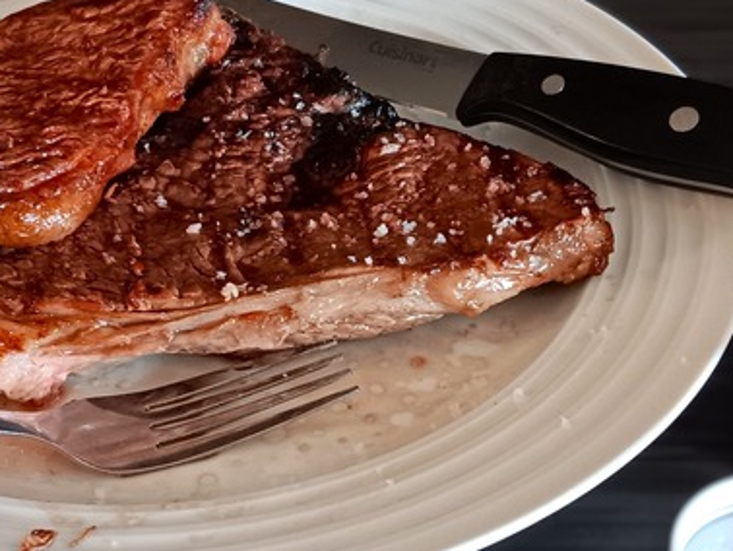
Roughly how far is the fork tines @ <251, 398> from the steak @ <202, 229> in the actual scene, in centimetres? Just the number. 4.2
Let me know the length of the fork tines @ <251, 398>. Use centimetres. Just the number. 4.5
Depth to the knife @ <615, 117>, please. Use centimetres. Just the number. 53.2
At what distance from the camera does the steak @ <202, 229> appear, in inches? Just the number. 20.0
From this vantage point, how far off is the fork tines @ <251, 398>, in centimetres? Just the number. 49.2
